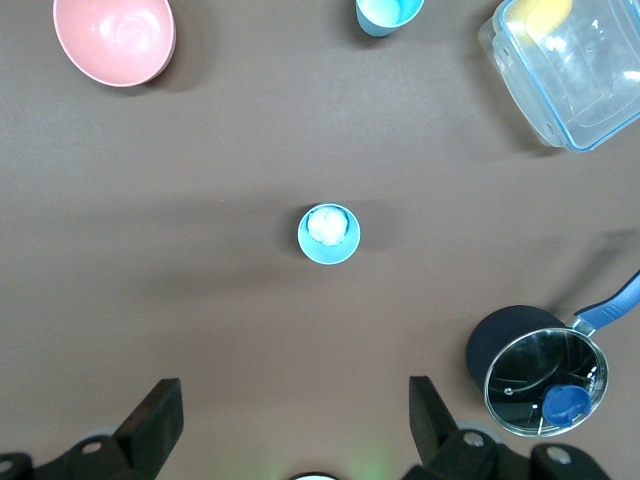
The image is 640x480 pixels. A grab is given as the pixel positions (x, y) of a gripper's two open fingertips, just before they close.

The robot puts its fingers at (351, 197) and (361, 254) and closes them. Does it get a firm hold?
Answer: Yes

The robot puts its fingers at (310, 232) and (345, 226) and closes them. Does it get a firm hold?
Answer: No

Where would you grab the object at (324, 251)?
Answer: [[296, 236], [360, 222]]

